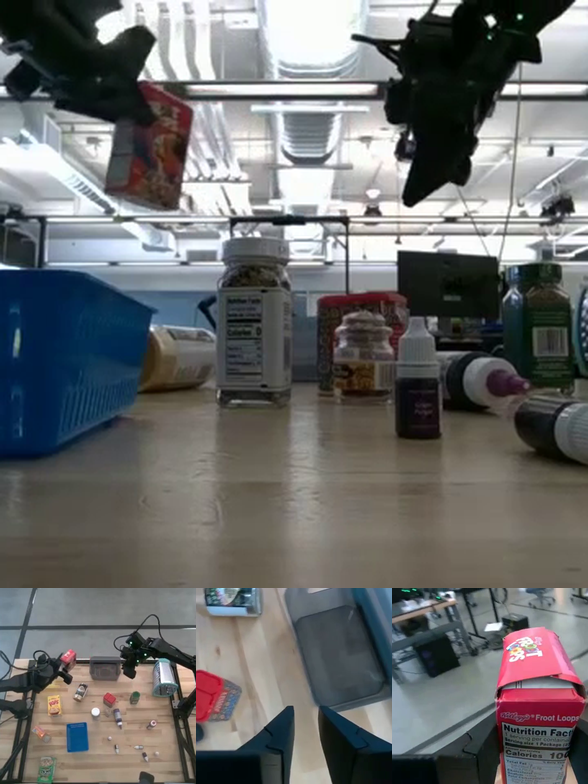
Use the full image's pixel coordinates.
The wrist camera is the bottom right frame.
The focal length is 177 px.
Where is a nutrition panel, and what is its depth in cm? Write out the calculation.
Location: (506, 752)
Edge pixels: (503, 752), (565, 757)
Size in the image = √((565 − 503)² + (757 − 752)²) = 62 px
Physical size ≈ 3.2 cm
Depth = focal length × physical size / size in the image = 177 × 3.2 / 62 = 9.1 cm
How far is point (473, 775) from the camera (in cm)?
5.8
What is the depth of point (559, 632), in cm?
290.5
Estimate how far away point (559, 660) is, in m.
0.080
